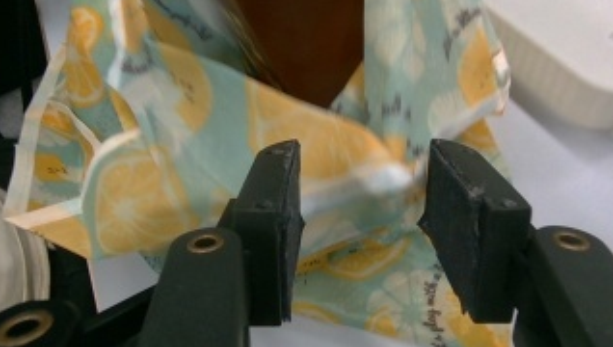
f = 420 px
in the picture how much farther away the point at (124, 147) is than the point at (488, 211)
[cm]
7.8
in the picture how much farther away the point at (18, 278) is than the point at (249, 141)
[cm]
15.6
in the picture how much farther away the point at (330, 4) is than the point at (270, 272)
[cm]
7.2
